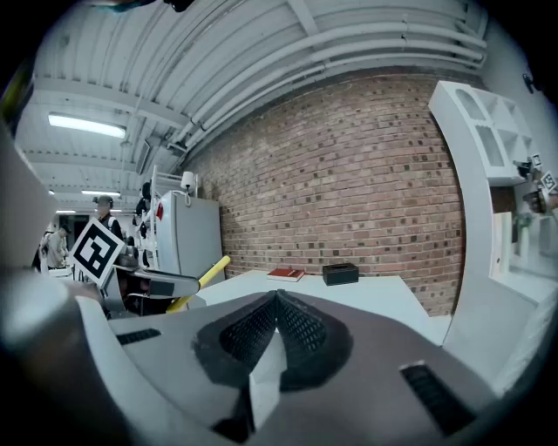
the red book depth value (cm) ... 91.7
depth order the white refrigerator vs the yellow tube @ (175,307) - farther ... white refrigerator
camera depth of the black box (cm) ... 70.0
